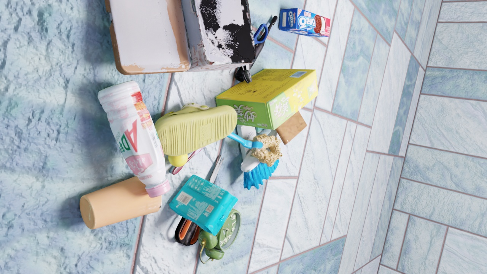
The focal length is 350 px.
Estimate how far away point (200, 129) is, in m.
0.68
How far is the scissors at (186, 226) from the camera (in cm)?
84.2
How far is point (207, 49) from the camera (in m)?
0.71
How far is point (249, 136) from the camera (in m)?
0.92
